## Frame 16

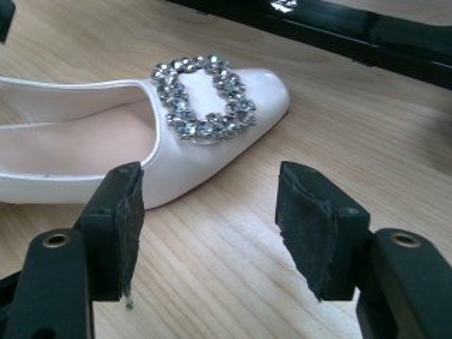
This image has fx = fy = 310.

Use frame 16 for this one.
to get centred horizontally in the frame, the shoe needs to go right.
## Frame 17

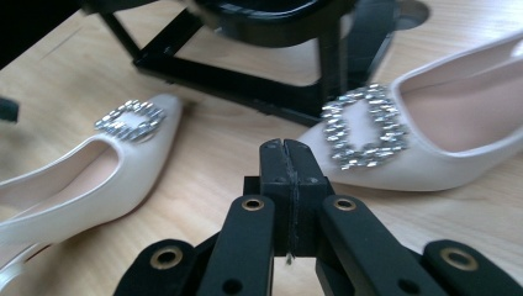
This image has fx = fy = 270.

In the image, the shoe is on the right.
